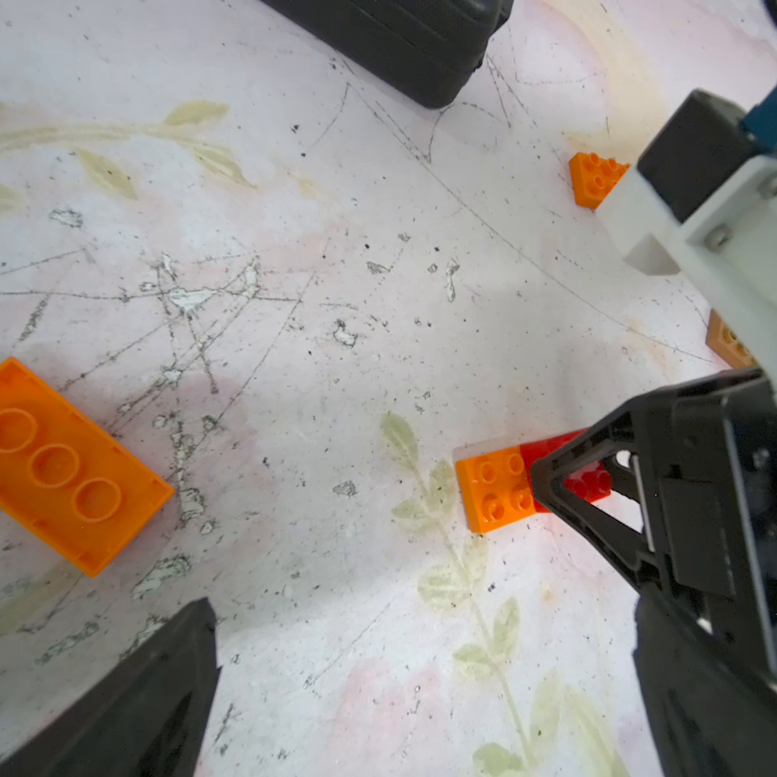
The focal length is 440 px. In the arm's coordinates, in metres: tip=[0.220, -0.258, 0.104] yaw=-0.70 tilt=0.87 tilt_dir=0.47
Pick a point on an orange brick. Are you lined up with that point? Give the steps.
Orange brick: at (11, 438)
Going straight down, the gripper lands at: (333, 582)
Error right in the picture ≈ -0.105 m
Error up in the picture ≈ 0.044 m
Picture right, in the arm's axes = (cos(yaw), sin(yaw)) = (cos(-0.70), sin(-0.70)) = (0.765, -0.644)
Picture up, in the arm's axes = (-sin(yaw), cos(yaw)) = (0.644, 0.765)
Move = error right × picture right + error up × picture up = -0.105 × (0.765, -0.644) + 0.044 × (0.644, 0.765) = (-0.052, 0.101) m
New position = tip + move = (0.220, -0.258) + (-0.052, 0.101) = (0.168, -0.157) m
Length of the move = √((-0.052)² + 0.101²) = 0.114 m
Lined up (within 0.02 m)? 0.114 ≥ 0.02, so no
